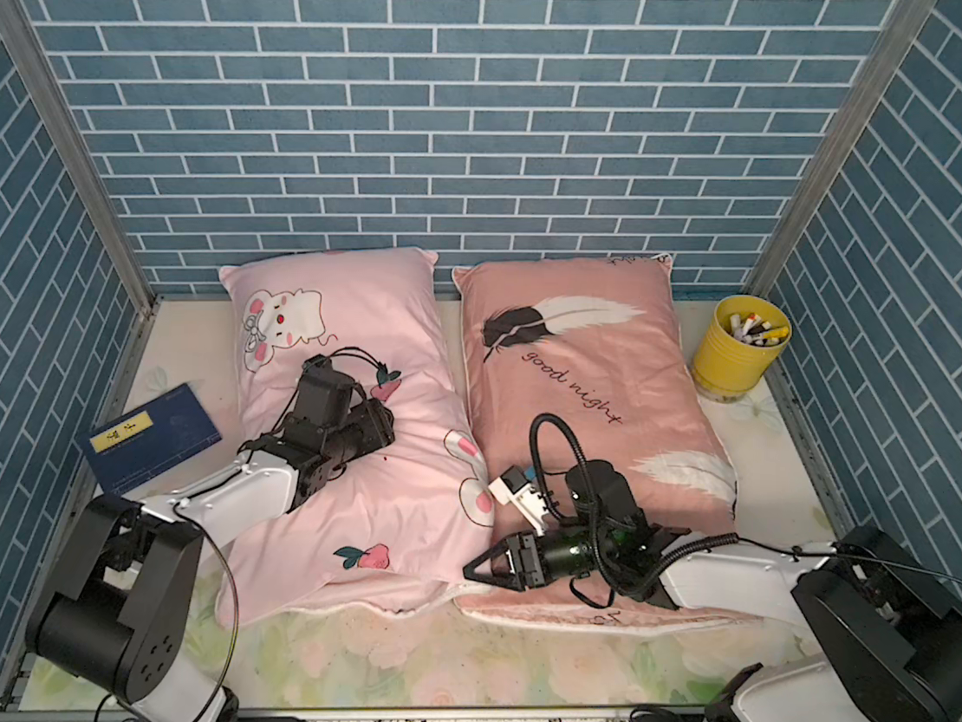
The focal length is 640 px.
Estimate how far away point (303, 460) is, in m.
0.672
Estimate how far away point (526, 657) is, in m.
0.827
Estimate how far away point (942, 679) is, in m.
0.437
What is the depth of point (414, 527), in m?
0.830
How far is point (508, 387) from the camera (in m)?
1.014
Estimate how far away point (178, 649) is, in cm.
49.5
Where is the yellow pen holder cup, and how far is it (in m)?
(741, 340), 0.994 m
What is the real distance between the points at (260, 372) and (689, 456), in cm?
64.6
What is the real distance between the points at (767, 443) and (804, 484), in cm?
8.2
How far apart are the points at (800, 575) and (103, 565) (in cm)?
55.0
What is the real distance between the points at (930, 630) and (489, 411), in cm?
60.2
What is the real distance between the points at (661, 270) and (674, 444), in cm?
39.2
